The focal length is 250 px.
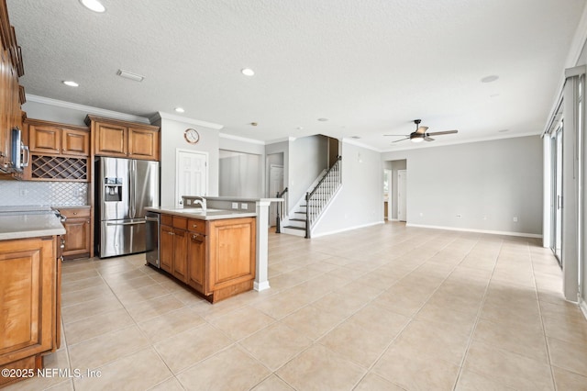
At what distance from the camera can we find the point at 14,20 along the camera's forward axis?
2.36 meters

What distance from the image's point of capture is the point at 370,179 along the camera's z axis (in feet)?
29.8

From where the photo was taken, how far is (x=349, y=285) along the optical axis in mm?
3225

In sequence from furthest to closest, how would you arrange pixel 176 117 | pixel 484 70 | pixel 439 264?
pixel 176 117, pixel 439 264, pixel 484 70

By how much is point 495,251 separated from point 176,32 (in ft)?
21.3

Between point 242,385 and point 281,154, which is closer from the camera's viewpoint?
point 242,385

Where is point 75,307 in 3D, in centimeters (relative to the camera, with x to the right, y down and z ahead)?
(-224, 114, 261)

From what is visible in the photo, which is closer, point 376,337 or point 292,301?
point 376,337

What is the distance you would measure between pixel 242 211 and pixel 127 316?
1566 millimetres

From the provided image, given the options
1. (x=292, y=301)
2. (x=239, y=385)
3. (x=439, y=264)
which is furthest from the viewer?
(x=439, y=264)

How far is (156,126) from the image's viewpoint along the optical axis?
5.26 metres

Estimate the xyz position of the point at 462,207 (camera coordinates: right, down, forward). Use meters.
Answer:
(5.24, 0.38, 7.86)

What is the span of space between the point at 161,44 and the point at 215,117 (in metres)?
2.71

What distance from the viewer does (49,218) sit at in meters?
2.33

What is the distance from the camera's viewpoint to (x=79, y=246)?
4352mm

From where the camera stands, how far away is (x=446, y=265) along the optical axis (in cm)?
415

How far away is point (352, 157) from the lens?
26.7 ft

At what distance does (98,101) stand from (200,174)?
2.19 meters

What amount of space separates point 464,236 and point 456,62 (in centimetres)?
543

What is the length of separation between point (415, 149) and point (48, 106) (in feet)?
31.4

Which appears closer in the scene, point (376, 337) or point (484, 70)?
point (376, 337)

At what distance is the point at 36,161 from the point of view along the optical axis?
166 inches

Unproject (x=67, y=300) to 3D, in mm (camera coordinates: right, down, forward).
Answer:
(-2444, 1135, 2744)
